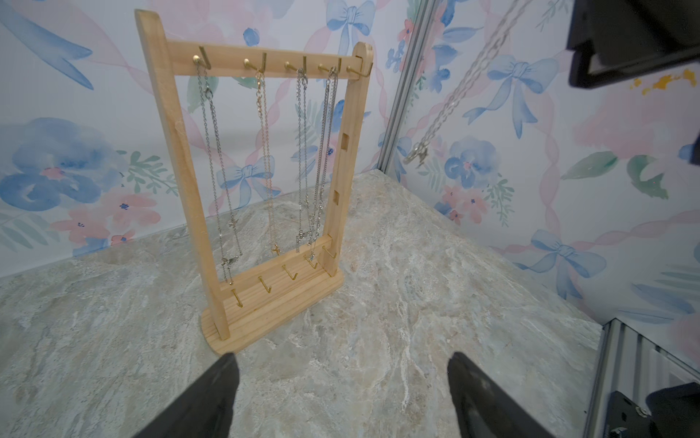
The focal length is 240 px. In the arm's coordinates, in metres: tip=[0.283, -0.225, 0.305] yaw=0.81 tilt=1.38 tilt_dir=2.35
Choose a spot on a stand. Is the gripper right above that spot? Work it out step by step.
Stand: pixel (178, 151)
Spot straight below the gripper: below the picture
Offset right in the picture ≈ -0.143 m
Offset up in the picture ≈ 0.156 m
Picture right, in the arm's axes = (cos(yaw), sin(yaw)) = (cos(0.81), sin(0.81)) = (0.689, 0.724)
Picture up, in the arm's axes = (-sin(yaw), cos(yaw)) = (-0.724, 0.689)
Move = offset right * picture right + offset up * picture up = -0.143 * (0.689, 0.724) + 0.156 * (-0.724, 0.689) = (-0.211, 0.004) m
Target = tip + move = (0.283, -0.225) + (-0.211, 0.004) = (0.072, -0.221) m
Length of the move = sqrt((-0.211)^2 + 0.004^2) = 0.211 m
Lined up (within 0.02 m)? 0.211 >= 0.02, so no
